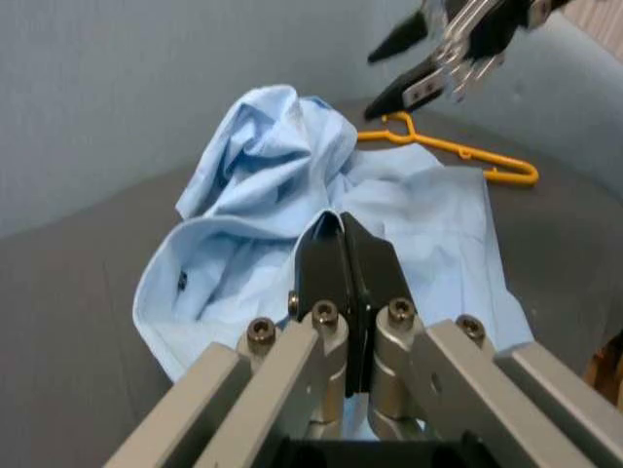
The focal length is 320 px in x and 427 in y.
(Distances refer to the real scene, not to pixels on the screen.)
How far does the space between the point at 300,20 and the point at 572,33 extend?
1.590ft

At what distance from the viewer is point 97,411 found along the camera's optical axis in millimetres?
276

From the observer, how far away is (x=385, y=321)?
0.098m

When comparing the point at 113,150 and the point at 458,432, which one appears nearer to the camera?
the point at 458,432

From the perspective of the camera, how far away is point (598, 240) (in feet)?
1.397

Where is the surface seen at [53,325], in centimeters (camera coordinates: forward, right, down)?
(33.5, -27.4, 7.1)

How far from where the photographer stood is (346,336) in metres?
0.095

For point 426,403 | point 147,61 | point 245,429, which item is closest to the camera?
point 245,429

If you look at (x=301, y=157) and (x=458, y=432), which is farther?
(x=301, y=157)

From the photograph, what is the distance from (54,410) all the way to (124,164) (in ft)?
1.187

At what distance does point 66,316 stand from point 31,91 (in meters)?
0.285

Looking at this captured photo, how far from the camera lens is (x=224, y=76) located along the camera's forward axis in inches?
24.16

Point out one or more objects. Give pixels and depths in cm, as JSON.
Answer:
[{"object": "shirt", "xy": [263, 185], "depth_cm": 32.0}]

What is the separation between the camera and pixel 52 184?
0.500 m

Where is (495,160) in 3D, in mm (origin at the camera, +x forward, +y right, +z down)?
(536, 321, -97)

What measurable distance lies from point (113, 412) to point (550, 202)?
1.956 feet

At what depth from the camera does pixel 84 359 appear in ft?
1.013

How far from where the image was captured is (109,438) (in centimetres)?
26.2
